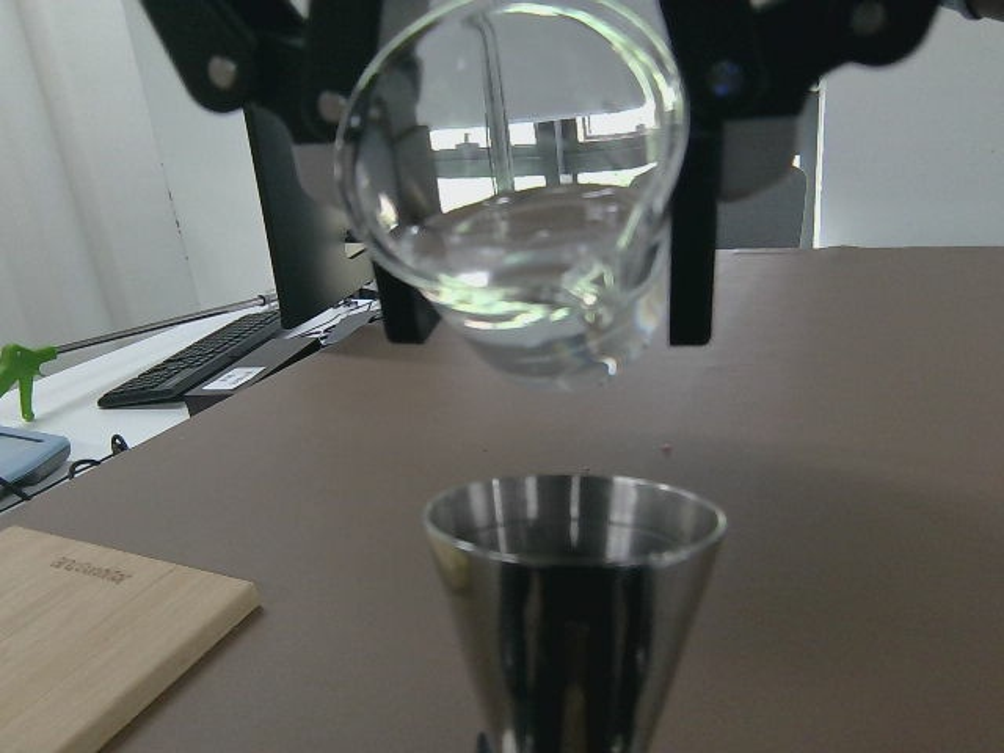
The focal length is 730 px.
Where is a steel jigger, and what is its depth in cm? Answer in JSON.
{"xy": [576, 604], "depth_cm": 9.8}
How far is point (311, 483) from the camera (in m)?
0.59
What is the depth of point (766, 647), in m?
0.37
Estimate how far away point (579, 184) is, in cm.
10.4
